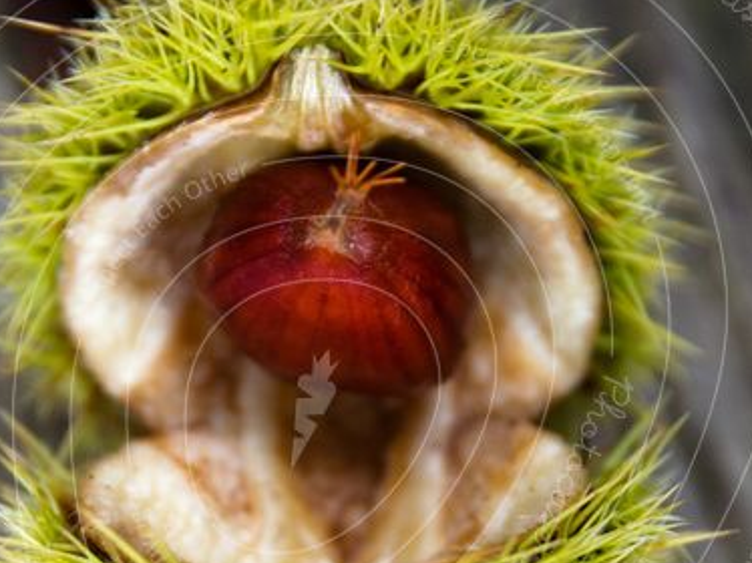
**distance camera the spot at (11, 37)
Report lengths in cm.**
~19.0 cm

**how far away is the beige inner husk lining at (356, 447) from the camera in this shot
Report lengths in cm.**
~17.5 cm

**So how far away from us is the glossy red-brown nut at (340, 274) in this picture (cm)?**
~15.0 cm

